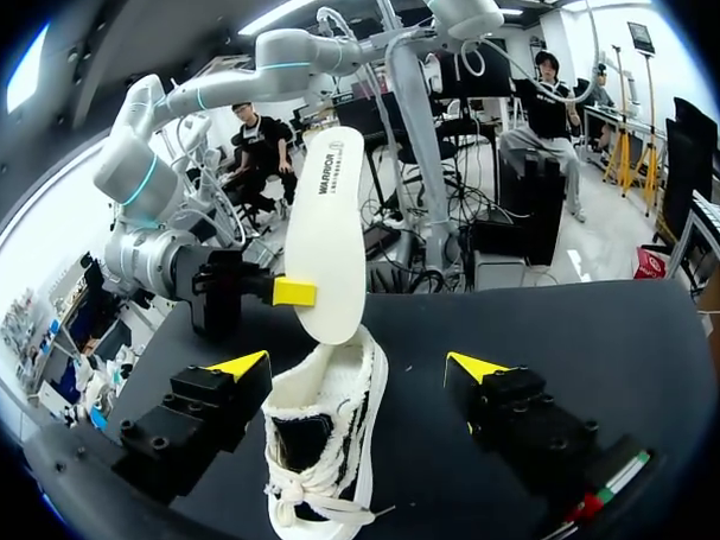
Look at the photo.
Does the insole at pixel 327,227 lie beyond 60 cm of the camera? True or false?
false
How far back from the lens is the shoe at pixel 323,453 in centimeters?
Estimated at 14.6 cm.
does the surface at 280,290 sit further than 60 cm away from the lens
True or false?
false
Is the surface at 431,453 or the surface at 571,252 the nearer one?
The surface at 431,453 is nearer.
